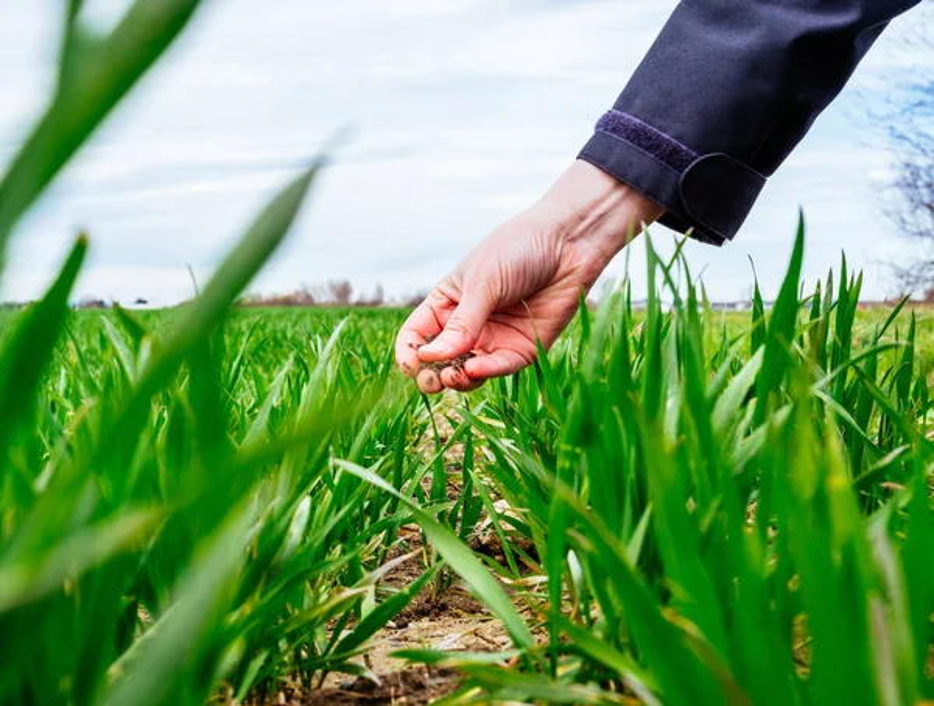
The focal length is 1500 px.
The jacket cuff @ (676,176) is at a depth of 108 cm.
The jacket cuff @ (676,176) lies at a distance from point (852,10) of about 17 cm.
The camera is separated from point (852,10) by 103 cm.
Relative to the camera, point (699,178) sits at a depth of 109 cm.
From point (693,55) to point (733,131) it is 6 cm.
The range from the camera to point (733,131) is 107 cm.
